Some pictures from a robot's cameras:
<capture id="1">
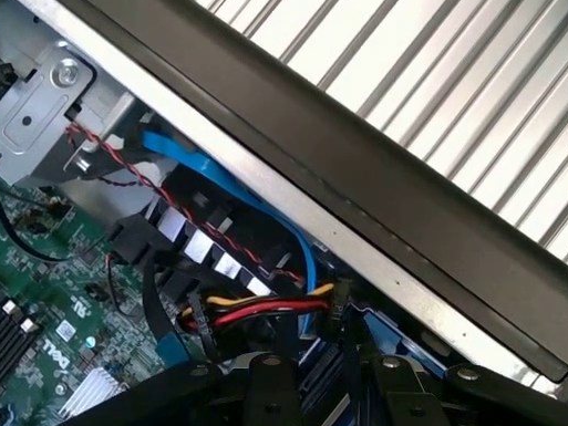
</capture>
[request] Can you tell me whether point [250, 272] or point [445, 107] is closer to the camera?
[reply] point [250, 272]
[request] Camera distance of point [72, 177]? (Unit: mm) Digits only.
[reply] 294
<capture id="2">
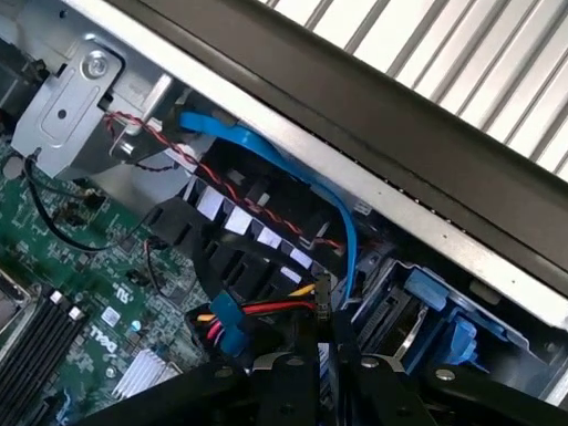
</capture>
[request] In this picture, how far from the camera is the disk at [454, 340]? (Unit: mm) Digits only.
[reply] 187
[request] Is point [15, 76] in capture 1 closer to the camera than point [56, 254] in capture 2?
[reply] Yes
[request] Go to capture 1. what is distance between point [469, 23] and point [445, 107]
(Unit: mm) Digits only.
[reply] 73
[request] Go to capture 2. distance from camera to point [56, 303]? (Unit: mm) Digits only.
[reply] 338
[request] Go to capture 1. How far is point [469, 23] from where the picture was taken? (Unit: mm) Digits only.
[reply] 343
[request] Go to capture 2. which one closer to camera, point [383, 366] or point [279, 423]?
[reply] point [279, 423]
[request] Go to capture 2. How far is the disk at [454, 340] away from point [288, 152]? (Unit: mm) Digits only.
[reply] 108
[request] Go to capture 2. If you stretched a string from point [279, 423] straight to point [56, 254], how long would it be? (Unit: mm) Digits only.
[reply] 338
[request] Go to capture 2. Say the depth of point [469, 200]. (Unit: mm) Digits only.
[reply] 156
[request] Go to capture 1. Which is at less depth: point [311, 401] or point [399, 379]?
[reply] point [399, 379]
